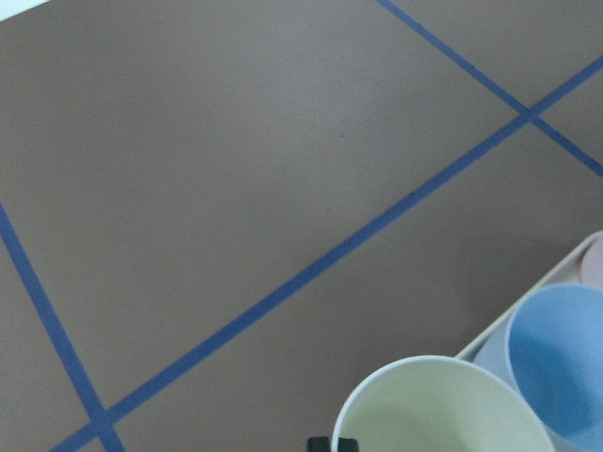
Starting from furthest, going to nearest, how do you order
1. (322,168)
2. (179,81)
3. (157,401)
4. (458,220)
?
(179,81)
(322,168)
(458,220)
(157,401)

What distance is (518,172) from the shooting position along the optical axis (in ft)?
1.146

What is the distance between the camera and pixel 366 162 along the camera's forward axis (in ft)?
1.167

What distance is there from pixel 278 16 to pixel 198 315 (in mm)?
308

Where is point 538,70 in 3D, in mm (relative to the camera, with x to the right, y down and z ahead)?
(217, -145, 400)

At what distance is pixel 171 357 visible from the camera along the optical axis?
287 mm

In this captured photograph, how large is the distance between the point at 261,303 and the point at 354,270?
70mm

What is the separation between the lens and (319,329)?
0.964 feet

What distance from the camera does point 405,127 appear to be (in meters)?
0.371

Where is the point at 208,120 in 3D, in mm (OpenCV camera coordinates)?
(-80, -94, 377)

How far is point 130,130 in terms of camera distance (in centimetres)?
37.3

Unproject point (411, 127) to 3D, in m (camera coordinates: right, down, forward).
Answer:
(0.093, -0.086, 0.371)

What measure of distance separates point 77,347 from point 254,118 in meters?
0.223

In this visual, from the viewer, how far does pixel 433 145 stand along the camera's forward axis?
1.189 ft

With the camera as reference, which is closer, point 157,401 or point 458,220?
point 157,401

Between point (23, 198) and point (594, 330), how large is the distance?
401 mm

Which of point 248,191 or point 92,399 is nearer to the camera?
point 92,399

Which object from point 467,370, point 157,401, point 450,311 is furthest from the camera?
point 450,311

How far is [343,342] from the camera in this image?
11.41 inches

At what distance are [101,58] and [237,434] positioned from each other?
354mm

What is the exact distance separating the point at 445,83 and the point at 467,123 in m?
0.048

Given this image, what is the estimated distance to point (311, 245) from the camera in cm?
32.2

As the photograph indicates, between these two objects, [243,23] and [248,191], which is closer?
[248,191]
